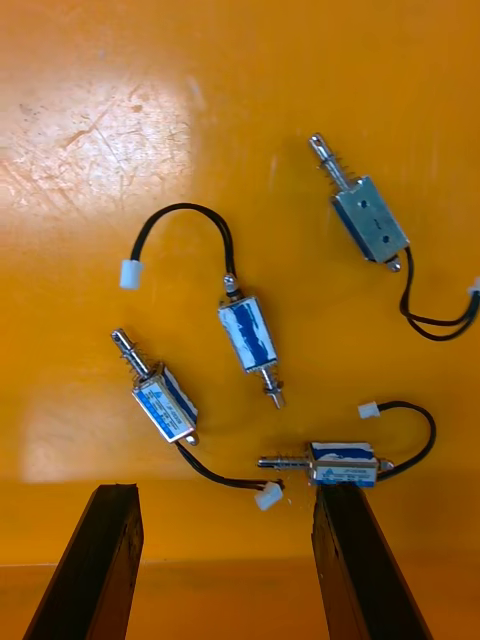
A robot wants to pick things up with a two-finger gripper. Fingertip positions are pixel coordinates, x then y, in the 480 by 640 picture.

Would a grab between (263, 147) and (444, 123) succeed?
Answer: No

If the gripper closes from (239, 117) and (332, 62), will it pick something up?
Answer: No

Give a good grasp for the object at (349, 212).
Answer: [[307, 224], [390, 166]]

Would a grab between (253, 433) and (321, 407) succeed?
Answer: No

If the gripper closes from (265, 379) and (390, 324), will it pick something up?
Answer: No

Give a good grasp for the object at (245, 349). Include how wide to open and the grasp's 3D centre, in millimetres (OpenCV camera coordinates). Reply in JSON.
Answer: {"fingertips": [[209, 355], [295, 324]], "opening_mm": 38, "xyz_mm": [9, 12, 164]}

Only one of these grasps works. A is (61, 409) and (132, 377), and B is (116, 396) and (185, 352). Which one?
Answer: B

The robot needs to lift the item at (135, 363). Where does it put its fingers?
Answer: [[118, 398], [191, 358]]

